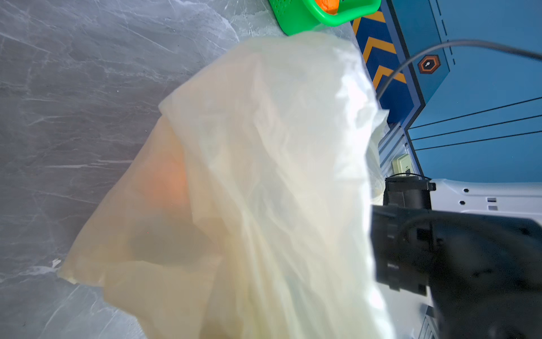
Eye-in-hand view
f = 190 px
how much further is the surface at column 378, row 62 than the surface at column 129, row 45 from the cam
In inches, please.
~12.9 inches
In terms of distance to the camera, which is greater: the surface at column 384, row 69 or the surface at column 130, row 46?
the surface at column 384, row 69
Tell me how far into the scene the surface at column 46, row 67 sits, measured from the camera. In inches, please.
~7.9 inches
